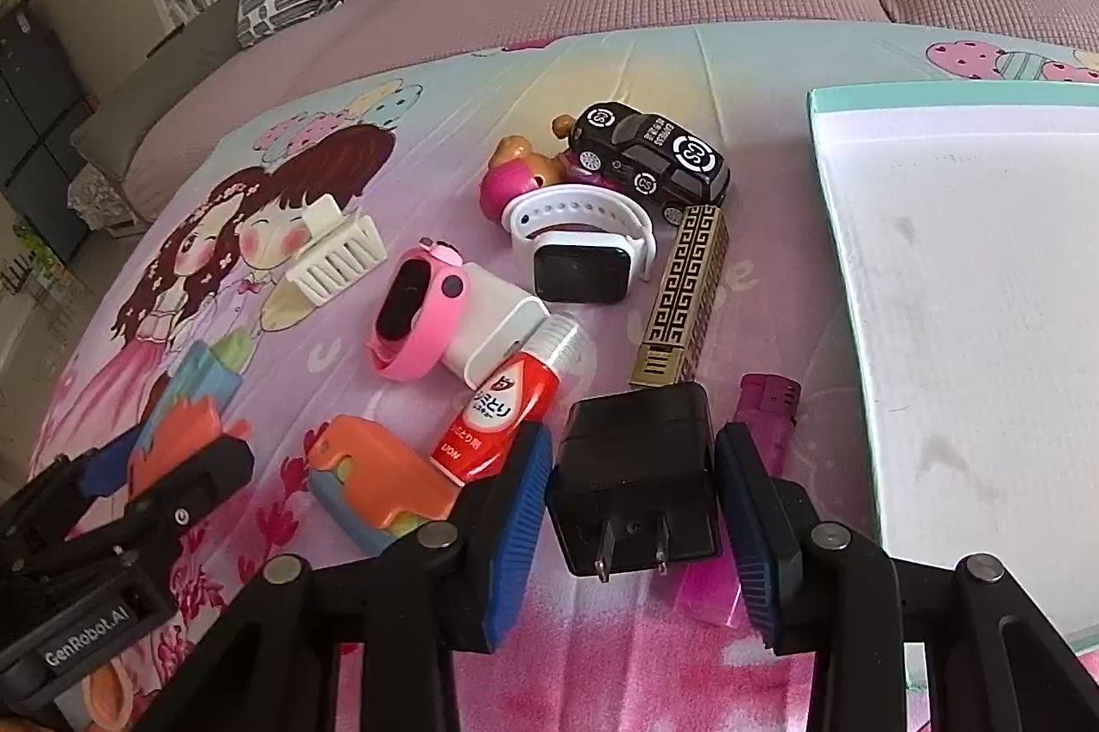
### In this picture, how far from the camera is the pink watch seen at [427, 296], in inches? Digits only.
7.1

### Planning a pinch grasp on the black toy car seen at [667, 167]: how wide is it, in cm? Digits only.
3.5

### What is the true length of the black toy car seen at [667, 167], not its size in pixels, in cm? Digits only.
7.1

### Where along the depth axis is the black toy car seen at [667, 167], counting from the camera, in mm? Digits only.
212

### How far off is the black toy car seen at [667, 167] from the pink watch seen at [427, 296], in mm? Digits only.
107

